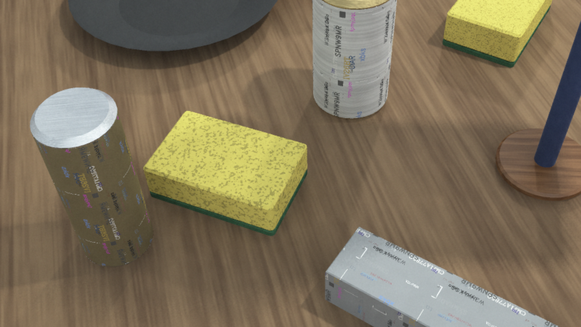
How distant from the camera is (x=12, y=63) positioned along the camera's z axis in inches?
26.28

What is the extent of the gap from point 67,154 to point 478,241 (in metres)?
0.297

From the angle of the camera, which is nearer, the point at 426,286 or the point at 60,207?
the point at 426,286

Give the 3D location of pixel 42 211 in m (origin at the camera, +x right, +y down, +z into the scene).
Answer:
(-0.195, 0.038, 0.544)

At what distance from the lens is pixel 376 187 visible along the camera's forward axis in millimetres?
550

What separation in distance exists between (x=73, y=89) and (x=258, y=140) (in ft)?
0.509

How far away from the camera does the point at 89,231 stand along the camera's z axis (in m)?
0.471

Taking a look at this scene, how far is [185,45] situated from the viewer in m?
0.645

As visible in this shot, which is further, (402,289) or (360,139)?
(360,139)

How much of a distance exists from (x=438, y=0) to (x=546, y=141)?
0.242 metres

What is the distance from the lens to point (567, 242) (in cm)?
50.9

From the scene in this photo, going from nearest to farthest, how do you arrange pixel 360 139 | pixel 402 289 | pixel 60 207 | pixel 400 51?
pixel 402 289, pixel 60 207, pixel 360 139, pixel 400 51

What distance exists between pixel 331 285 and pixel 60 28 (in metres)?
0.416

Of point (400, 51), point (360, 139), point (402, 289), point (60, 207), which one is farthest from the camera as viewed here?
point (400, 51)

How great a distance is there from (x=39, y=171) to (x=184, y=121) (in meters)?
0.130

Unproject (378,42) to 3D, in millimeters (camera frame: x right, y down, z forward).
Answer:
(69, -95, 542)

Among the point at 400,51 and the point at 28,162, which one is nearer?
the point at 28,162

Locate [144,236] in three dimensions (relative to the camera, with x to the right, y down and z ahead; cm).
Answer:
(-10.6, 5.3, 50.2)

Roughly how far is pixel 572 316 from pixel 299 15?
1.284 feet

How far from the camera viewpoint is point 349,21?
0.521 metres

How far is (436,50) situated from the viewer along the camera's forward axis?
66.2 centimetres

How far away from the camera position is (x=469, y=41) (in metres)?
0.645

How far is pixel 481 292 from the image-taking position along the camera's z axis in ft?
1.450
